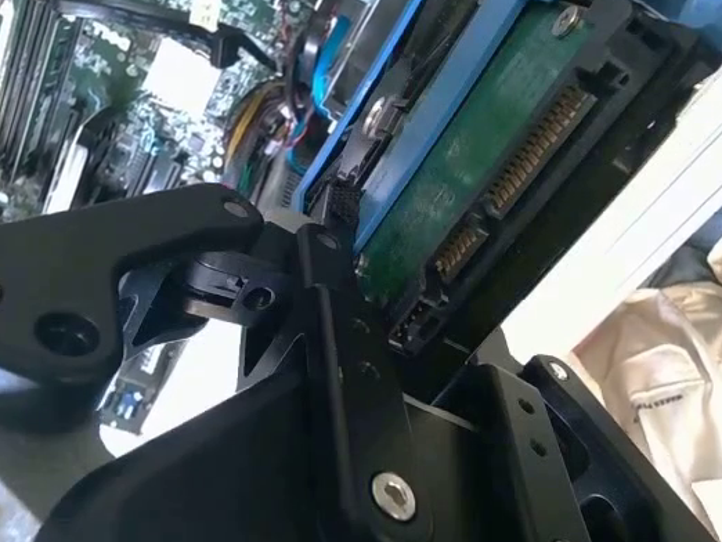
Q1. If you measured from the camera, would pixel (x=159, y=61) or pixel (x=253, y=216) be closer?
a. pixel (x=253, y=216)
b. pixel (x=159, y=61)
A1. a

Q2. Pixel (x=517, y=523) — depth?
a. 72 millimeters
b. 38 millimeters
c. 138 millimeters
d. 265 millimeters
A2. a

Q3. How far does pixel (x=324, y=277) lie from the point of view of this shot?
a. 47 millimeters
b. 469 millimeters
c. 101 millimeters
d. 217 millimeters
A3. c

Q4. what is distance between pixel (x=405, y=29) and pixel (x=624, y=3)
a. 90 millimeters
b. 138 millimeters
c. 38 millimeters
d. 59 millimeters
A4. a

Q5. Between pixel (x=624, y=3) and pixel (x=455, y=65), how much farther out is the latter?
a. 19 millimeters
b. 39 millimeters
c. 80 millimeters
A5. b

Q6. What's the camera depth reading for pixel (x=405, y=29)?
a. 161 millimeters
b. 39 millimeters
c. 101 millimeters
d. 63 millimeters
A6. a

